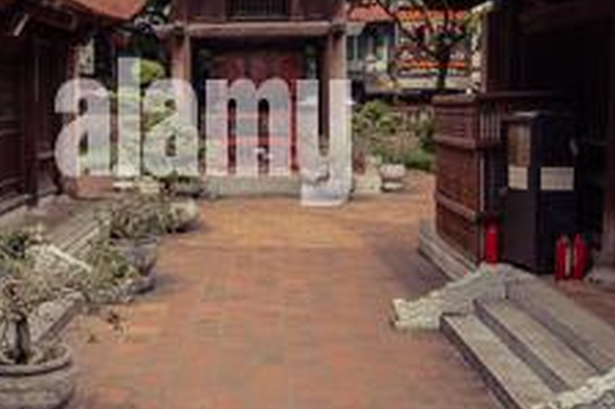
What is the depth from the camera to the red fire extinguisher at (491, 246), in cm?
824.2
